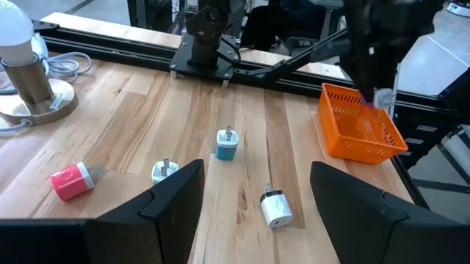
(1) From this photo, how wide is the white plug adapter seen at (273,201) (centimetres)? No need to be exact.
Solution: That'd be about 3cm.
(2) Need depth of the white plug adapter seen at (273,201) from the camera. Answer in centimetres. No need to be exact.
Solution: Estimated at 28cm.
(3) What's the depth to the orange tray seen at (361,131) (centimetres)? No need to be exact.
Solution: Roughly 46cm from the viewpoint.
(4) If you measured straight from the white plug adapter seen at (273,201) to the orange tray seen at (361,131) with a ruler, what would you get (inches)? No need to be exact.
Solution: The distance is about 11in.
